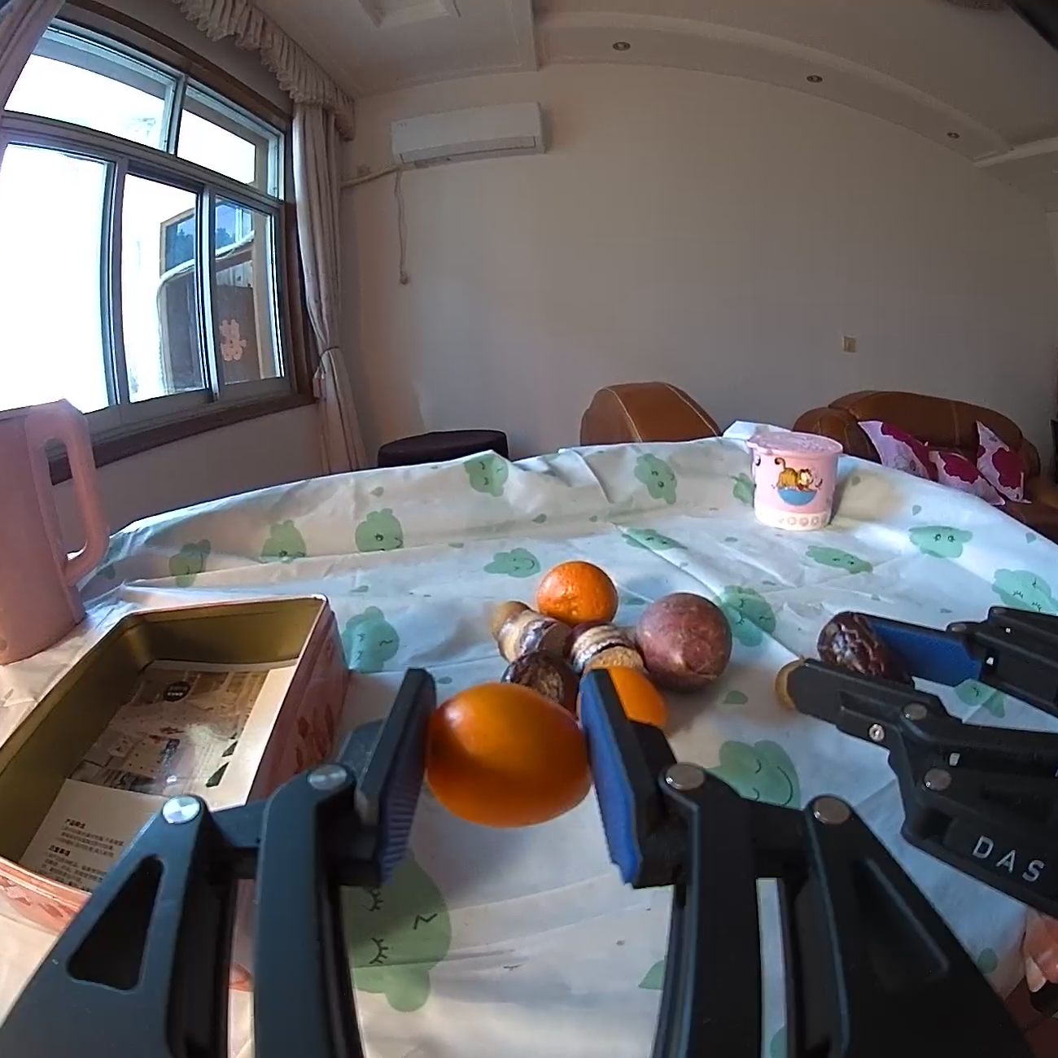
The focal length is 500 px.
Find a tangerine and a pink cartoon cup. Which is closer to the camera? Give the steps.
Tangerine: at (575, 592), depth ≈ 27.2 cm
Pink cartoon cup: at (793, 481), depth ≈ 41.2 cm
Depths: 27.2 < 41.2
Answer: tangerine
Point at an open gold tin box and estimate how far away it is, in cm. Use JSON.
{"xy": [139, 717], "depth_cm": 21.8}
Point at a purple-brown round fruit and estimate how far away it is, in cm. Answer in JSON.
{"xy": [681, 642], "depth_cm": 21.4}
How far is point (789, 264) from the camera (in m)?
2.04
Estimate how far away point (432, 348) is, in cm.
241.5
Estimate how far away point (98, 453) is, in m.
0.97
